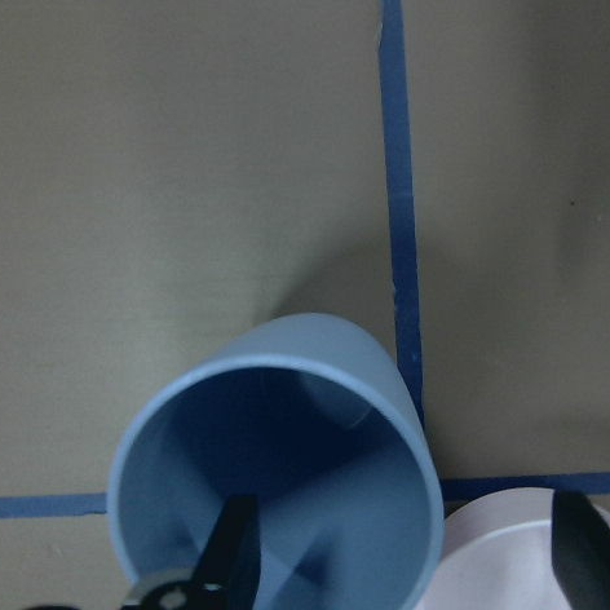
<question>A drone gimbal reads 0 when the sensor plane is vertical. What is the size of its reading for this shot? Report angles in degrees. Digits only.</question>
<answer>74</answer>
